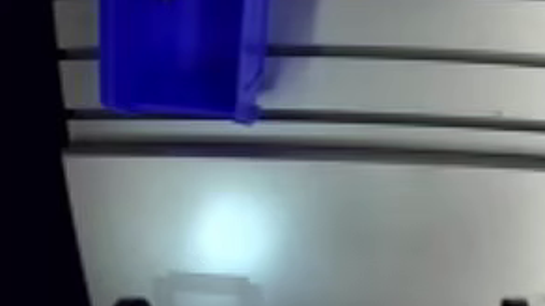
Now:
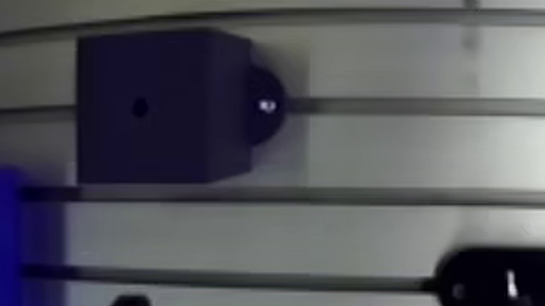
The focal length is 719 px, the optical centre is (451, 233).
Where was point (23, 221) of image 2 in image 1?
out of view
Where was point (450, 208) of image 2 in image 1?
out of view
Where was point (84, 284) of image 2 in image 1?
out of view
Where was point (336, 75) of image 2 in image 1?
out of view
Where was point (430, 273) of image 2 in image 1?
out of view
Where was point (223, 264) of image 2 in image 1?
out of view
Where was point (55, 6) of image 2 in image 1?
out of view
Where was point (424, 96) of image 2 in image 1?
out of view
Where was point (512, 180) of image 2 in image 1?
out of view
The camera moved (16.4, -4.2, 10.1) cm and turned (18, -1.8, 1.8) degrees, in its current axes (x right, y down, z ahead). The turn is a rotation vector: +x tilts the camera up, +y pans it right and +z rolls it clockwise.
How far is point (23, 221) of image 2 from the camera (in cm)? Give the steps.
Match in image 1: out of view, so can't triangulate
Depth by eye ≈ 40.0 cm
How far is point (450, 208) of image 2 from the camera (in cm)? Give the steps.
Match in image 1: out of view, so can't triangulate
Depth by eye ≈ 39.5 cm
